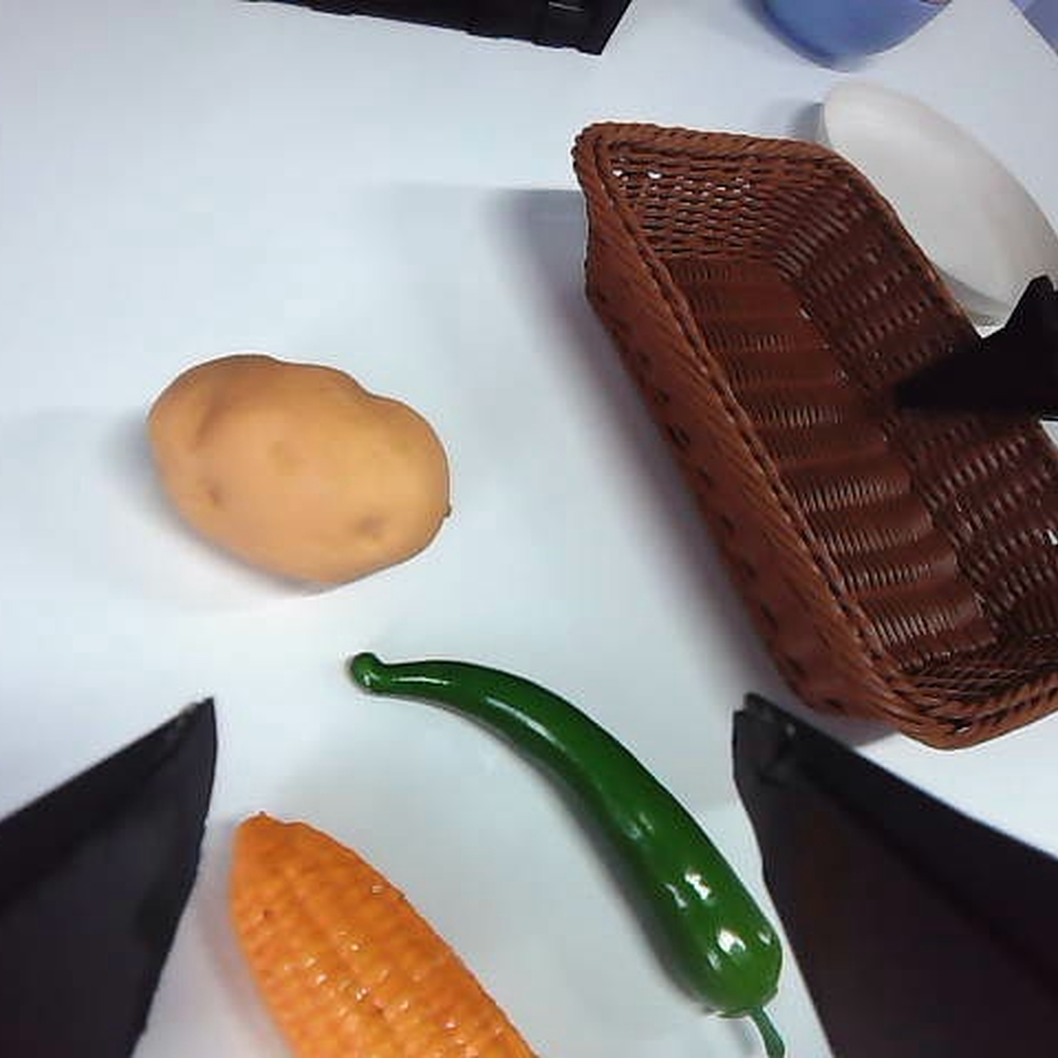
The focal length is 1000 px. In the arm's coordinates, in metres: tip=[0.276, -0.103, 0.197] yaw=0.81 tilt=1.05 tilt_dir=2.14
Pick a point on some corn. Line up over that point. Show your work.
Corn: pixel (362, 959)
Spot straight below the gripper: (252, 969)
Offset right in the picture ~ 0.022 m
Offset up in the picture ~ 0.000 m
Picture right, in the arm's axes = (cos(yaw), sin(yaw)) = (cos(0.81), sin(0.81)) = (0.689, 0.724)
Picture up, in the arm's axes = (-sin(yaw), cos(yaw)) = (-0.724, 0.689)
Move = offset right * picture right + offset up * picture up = 0.022 * (0.689, 0.724) + 0.000 * (-0.724, 0.689) = (0.015, 0.016) m
New position = tip + move = (0.276, -0.103) + (0.015, 0.016) = (0.291, -0.087) m
Distance to move = sqrt(0.015**2 + 0.016**2) = 0.022 m
Lined up before moving (within 0.02 m)? 0.022 >= 0.02, so no
